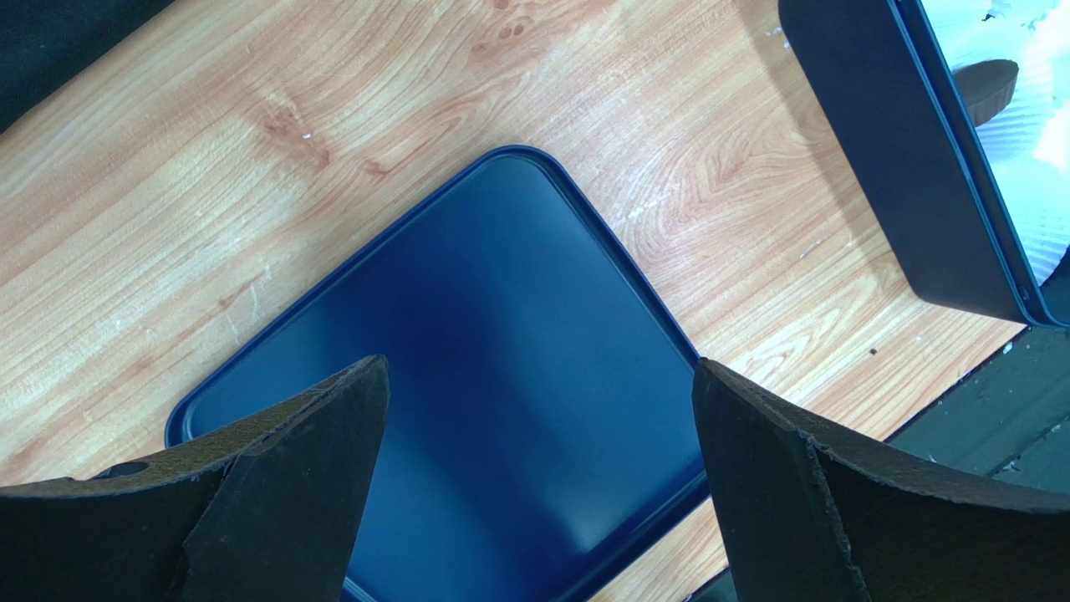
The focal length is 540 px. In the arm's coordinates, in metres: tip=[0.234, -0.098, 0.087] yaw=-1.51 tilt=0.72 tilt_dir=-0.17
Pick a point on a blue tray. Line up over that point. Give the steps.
Blue tray: at (540, 475)
Spot straight below the gripper: (503, 318)
Offset right in the picture: about 0.017 m
Offset up in the picture: about -0.074 m
Picture right, in the arm's axes = (cos(yaw), sin(yaw)) = (cos(-1.51), sin(-1.51)) = (0.061, -0.998)
Picture up, in the arm's axes = (-sin(yaw), cos(yaw)) = (0.998, 0.061)
Move = offset right * picture right + offset up * picture up = 0.017 * (0.061, -0.998) + (-0.074) * (0.998, 0.061) = (-0.073, -0.021) m
Goal = tip + move = (0.234, -0.098) + (-0.073, -0.021) = (0.161, -0.119) m
Length of the move = sqrt((-0.073)^2 + (-0.021)^2) = 0.076 m
Lined up before the move (within 0.02 m)? 0.076 >= 0.02, so no
